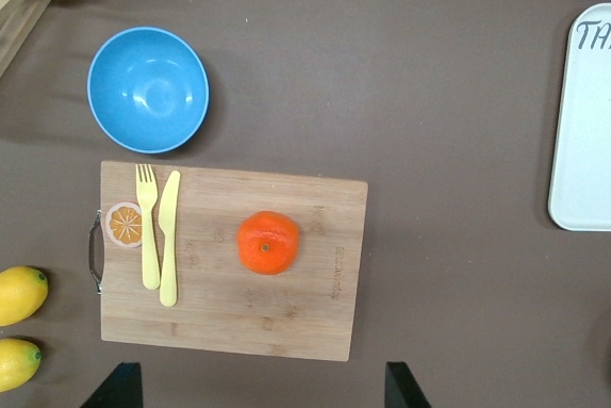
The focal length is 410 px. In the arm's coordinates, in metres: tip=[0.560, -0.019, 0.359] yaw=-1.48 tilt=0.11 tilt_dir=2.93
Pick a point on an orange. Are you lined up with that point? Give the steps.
Orange: at (267, 237)
Going straight down, the gripper lands at: (291, 210)
Error right in the picture ≈ -0.026 m
Error up in the picture ≈ -0.018 m
Picture right, in the arm's axes = (cos(yaw), sin(yaw)) = (cos(-1.48), sin(-1.48)) = (0.091, -0.996)
Picture up, in the arm's axes = (-sin(yaw), cos(yaw)) = (0.996, 0.091)
Move = error right × picture right + error up × picture up = -0.026 × (0.091, -0.996) + (-0.018) × (0.996, 0.091) = (-0.020, 0.024) m
New position = tip + move = (0.560, -0.019) + (-0.020, 0.024) = (0.540, 0.005) m
Length of the move = √((-0.020)² + 0.024²) = 0.031 m
Lined up (within 0.02 m)? 0.031 ≥ 0.02, so no
